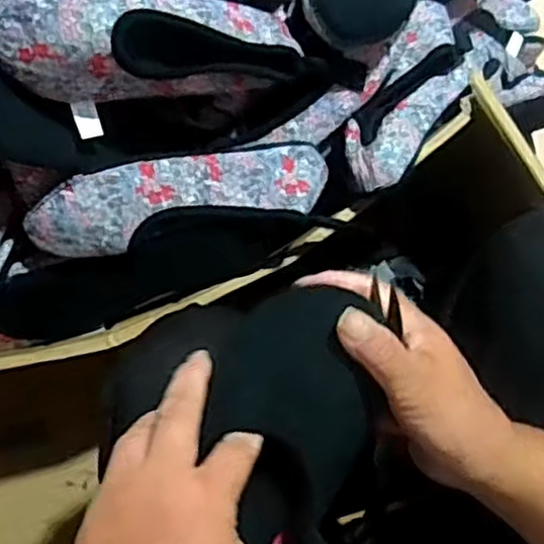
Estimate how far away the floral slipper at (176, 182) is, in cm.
60.3
